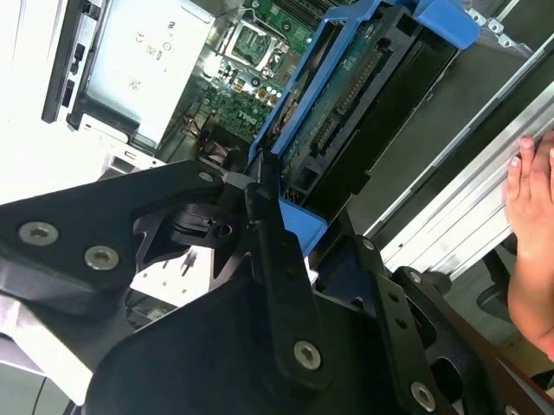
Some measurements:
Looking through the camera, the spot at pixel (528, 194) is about 0.493 m away.
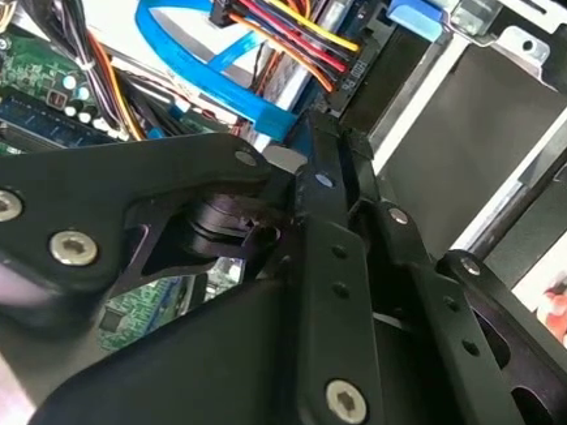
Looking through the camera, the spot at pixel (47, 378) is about 0.067 m away.
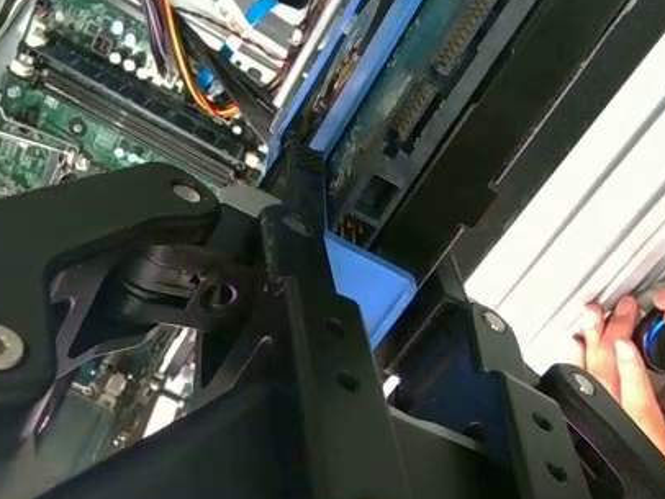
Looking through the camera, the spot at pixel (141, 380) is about 0.472 m away.
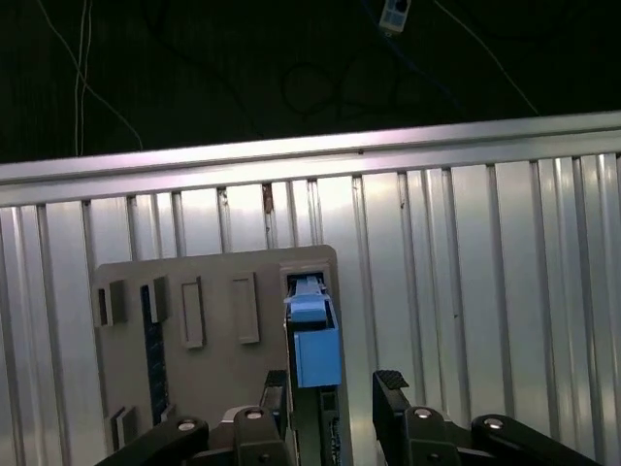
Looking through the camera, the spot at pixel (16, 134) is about 1.167 m away.
